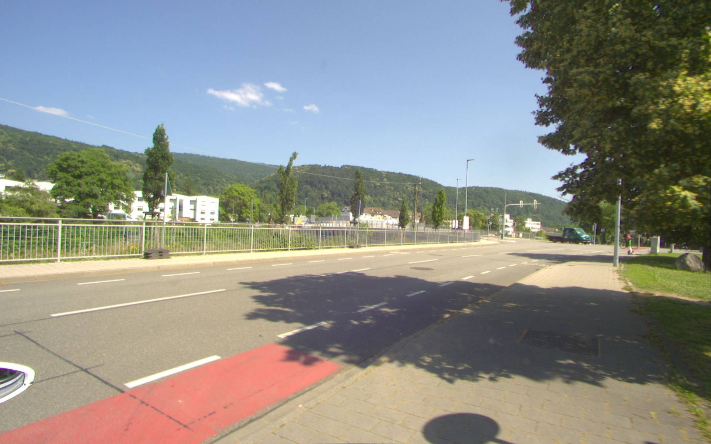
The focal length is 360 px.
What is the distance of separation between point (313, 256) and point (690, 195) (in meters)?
15.3

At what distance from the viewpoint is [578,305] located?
716cm

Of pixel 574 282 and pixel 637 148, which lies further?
pixel 574 282

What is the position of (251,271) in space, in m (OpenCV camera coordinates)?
(-3.18, 1.23, 11.05)

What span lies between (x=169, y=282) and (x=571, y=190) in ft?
26.9

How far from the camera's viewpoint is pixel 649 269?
15086mm

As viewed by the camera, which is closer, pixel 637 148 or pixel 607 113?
pixel 637 148

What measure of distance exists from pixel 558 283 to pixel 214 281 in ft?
30.2

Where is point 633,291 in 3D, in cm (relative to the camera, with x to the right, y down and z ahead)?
(693, 150, 908)

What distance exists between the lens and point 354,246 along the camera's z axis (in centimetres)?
2302

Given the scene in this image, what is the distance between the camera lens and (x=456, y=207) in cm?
5968

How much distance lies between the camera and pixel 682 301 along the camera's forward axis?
8.00 meters

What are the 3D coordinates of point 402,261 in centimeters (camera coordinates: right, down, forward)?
(203, 138, 1596)

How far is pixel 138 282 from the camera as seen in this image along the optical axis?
8.35m

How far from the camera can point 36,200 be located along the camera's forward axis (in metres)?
70.2

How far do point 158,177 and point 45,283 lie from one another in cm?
771

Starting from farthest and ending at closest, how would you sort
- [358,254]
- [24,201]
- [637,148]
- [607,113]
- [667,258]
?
[24,201], [667,258], [358,254], [607,113], [637,148]

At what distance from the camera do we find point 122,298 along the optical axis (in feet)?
21.3

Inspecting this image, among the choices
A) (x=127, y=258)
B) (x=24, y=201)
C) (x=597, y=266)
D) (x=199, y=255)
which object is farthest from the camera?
(x=24, y=201)

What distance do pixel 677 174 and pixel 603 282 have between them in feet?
30.6

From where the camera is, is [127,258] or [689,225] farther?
[127,258]

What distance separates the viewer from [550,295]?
26.9ft

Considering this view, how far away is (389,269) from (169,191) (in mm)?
8376
